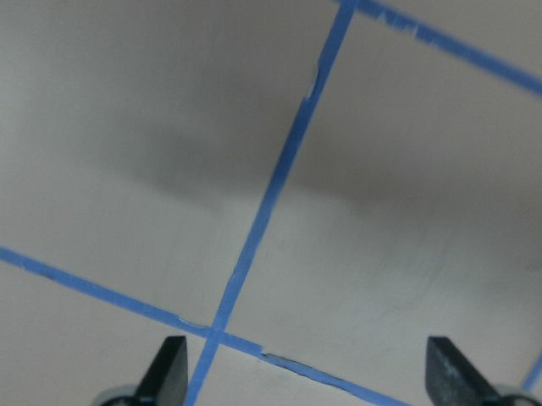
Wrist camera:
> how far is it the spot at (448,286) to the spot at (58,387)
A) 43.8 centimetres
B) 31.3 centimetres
B) 31.3 centimetres
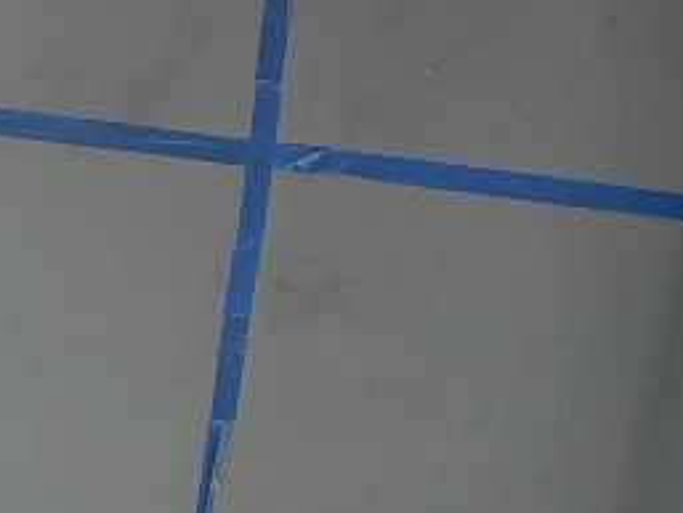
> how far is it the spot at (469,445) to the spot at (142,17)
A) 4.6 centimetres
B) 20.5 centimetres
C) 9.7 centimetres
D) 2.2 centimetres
B) 20.5 centimetres
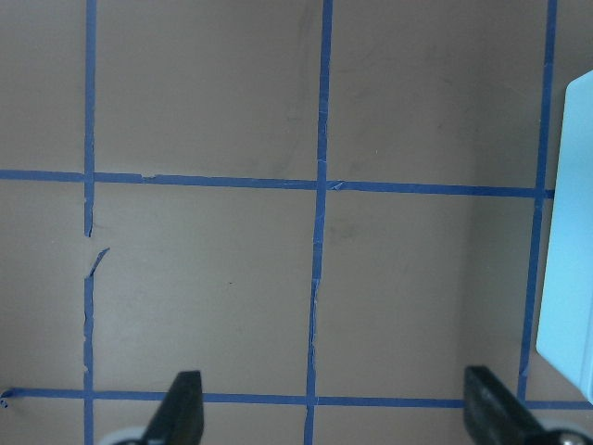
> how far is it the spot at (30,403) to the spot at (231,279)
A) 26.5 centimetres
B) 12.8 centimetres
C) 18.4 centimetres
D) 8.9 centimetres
A) 26.5 centimetres
